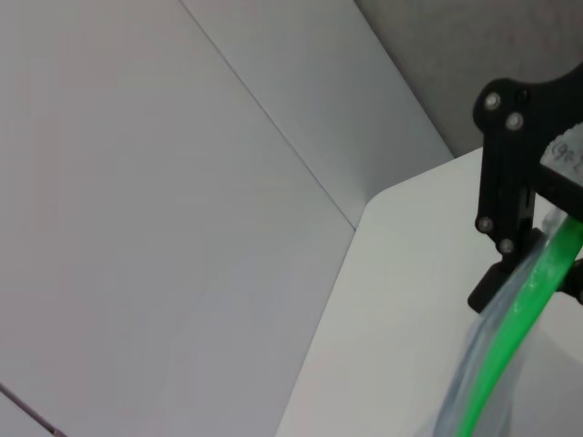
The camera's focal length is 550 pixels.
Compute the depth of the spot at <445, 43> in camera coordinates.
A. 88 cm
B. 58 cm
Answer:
A.
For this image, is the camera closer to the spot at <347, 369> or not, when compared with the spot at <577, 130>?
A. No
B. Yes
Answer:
A.
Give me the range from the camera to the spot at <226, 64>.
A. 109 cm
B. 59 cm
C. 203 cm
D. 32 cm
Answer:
B.
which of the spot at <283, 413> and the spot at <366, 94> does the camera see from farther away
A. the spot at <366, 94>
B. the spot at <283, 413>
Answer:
A.
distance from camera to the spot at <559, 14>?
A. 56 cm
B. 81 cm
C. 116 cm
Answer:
B.
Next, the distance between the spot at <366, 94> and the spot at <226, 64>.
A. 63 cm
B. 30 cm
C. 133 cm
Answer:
B.
